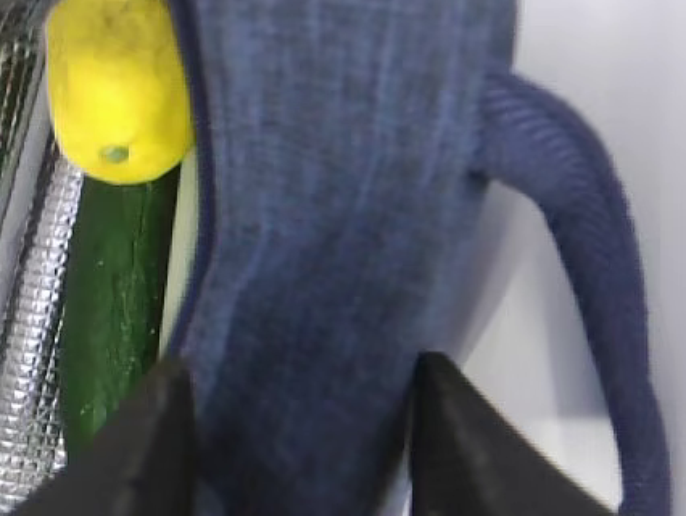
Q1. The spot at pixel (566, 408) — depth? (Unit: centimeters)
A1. 19.2 centimeters

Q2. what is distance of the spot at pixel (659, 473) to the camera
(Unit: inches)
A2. 6.5 inches

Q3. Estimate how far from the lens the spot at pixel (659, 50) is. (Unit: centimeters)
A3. 16.3 centimeters

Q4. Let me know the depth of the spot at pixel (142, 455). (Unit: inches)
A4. 3.4 inches

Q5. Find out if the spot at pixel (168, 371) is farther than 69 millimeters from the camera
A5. yes

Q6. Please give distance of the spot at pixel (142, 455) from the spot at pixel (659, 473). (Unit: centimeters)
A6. 11.9 centimeters

